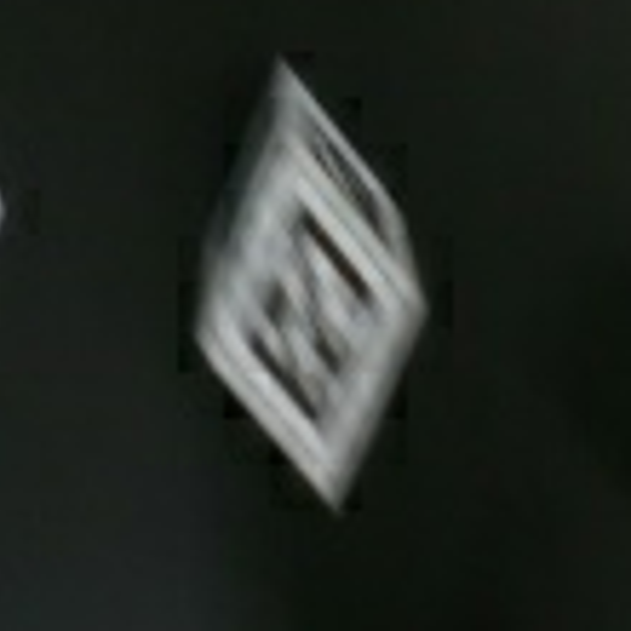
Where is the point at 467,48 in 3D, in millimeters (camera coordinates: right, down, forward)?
(33, -33, 196)

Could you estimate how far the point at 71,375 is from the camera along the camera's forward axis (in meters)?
0.207

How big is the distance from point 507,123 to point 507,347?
30 millimetres

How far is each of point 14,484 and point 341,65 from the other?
0.093 meters

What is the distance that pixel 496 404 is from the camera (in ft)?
0.698

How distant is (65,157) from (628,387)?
13.2cm

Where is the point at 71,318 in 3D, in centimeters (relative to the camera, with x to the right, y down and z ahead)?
(-5.5, 0.0, 20.4)

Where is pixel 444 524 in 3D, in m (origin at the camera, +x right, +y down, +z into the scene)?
(0.031, 0.028, 0.218)

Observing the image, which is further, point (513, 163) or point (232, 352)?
point (513, 163)

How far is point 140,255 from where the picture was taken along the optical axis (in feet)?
0.663

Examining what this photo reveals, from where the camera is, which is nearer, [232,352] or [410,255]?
[232,352]

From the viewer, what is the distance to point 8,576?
0.709ft

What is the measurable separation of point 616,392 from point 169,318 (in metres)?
0.105

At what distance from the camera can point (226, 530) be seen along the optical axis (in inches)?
8.52

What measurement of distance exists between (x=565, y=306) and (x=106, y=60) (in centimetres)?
10.8

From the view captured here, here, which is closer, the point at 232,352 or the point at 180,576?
the point at 232,352

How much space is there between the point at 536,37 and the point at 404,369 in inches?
2.03

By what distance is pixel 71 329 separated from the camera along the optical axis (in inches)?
8.06

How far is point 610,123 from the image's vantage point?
20.1cm

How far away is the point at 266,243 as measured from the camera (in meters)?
0.171

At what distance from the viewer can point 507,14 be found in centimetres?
19.5
